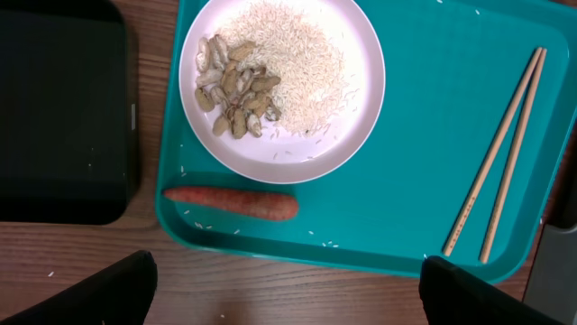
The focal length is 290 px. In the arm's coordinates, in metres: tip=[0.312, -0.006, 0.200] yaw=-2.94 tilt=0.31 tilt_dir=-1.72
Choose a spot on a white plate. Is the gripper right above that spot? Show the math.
White plate: pixel (287, 159)
Where the gripper would land: (266, 164)
Error right in the picture ≈ 0.020 m
Error up in the picture ≈ 0.004 m
Picture right, in the arm's axes = (cos(yaw), sin(yaw)) = (cos(-2.94), sin(-2.94)) = (-0.980, -0.200)
Picture up, in the arm's axes = (-sin(yaw), cos(yaw)) = (0.200, -0.980)
Move = error right × picture right + error up × picture up = 0.020 × (-0.980, -0.200) + 0.004 × (0.200, -0.980) = (-0.019, -0.008) m
Goal = tip + move = (0.312, -0.006) + (-0.019, -0.008) = (0.293, -0.014) m
Length of the move = √((-0.019)² + (-0.008)²) = 0.021 m
Lined up (within 0.02 m)? 0.021 ≥ 0.02, so no
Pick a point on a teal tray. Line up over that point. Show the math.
Teal tray: pixel (381, 207)
Where the gripper would land: (266, 164)
Error right in the picture ≈ 0.125 m
Error up in the picture ≈ -0.049 m
Picture right, in the arm's axes = (cos(yaw), sin(yaw)) = (cos(-2.94), sin(-2.94)) = (-0.980, -0.200)
Picture up, in the arm's axes = (-sin(yaw), cos(yaw)) = (0.200, -0.980)
Move = error right × picture right + error up × picture up = 0.125 × (-0.980, -0.200) + (-0.049) × (0.200, -0.980) = (-0.132, 0.023) m
Goal = tip + move = (0.312, -0.006) + (-0.132, 0.023) = (0.180, 0.017) m
Length of the move = √((-0.132)² + 0.023²) = 0.134 m
Lined up before the move (within 0.02 m)? 0.134 ≥ 0.02, so no
